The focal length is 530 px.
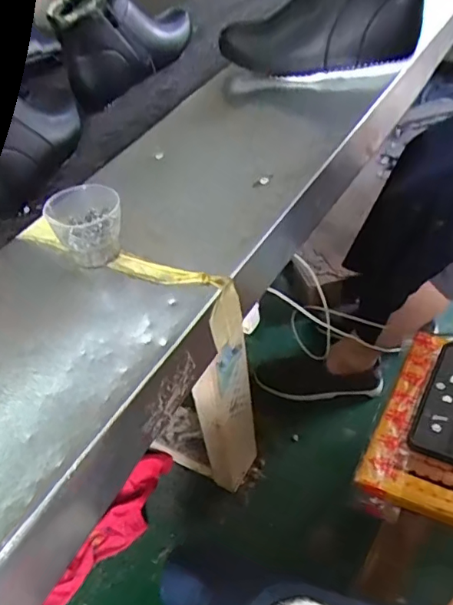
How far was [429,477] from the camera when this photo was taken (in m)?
0.557

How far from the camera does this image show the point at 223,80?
74.8 cm

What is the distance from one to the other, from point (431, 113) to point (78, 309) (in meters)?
1.843

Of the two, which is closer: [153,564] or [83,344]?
[83,344]

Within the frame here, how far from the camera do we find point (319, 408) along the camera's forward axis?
46.55 inches

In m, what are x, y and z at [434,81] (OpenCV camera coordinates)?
(0.875, -0.912, 2.383)

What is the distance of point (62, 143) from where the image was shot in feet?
2.225

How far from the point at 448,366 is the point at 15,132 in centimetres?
56.8

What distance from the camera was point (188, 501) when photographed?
3.477 ft

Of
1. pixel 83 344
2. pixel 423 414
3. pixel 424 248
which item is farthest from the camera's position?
pixel 424 248

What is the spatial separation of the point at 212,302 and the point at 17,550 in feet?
0.749

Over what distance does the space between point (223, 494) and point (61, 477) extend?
76.6 cm

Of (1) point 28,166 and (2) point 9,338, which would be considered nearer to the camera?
(2) point 9,338

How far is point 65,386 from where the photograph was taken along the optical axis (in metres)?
0.386

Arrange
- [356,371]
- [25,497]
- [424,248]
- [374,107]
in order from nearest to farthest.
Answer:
[25,497] < [374,107] < [424,248] < [356,371]

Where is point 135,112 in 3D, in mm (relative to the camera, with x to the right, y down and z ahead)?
(-126, -259, 781)

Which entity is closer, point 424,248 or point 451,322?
point 424,248

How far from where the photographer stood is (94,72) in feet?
2.540

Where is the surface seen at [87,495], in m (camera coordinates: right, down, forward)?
(-0.091, 0.127, 0.339)

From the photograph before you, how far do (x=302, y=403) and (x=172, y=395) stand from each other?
0.830 meters

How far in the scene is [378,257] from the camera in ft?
3.203

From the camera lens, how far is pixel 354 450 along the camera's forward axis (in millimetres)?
1136

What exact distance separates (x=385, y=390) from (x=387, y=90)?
716mm
